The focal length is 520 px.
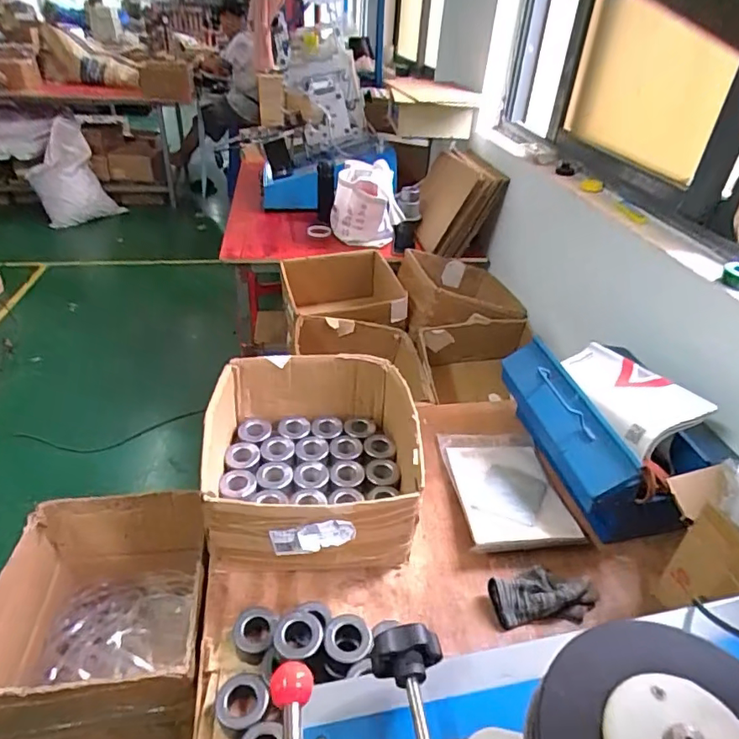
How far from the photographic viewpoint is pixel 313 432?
98.5 centimetres

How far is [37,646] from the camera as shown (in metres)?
0.825

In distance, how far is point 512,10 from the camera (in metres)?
1.473

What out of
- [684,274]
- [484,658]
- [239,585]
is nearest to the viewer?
[484,658]

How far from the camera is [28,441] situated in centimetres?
184.0

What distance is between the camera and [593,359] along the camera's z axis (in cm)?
100.2

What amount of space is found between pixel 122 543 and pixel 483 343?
41.01 inches

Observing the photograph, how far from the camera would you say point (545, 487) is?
945mm

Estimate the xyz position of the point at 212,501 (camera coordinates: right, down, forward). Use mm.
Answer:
(-204, 173, 675)

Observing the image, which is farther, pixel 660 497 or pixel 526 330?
pixel 526 330

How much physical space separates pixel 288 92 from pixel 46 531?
1.663m

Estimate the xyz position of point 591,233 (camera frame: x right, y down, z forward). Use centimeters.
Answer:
(62.2, -38.0, 144.7)

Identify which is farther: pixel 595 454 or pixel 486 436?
pixel 486 436

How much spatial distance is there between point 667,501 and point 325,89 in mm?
1575

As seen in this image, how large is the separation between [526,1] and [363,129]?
2.275 ft

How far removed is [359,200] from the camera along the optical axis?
5.342 feet

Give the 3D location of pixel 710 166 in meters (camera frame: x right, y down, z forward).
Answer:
(0.628, -0.374, 0.954)

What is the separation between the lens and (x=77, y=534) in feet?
2.999

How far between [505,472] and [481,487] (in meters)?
0.077

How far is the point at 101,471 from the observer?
1.813 meters

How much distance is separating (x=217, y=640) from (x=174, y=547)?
0.996 ft

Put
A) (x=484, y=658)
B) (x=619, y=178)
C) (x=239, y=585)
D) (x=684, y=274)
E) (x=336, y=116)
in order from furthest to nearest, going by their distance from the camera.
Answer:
(x=336, y=116) → (x=619, y=178) → (x=684, y=274) → (x=239, y=585) → (x=484, y=658)

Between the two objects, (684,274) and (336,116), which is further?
(336,116)
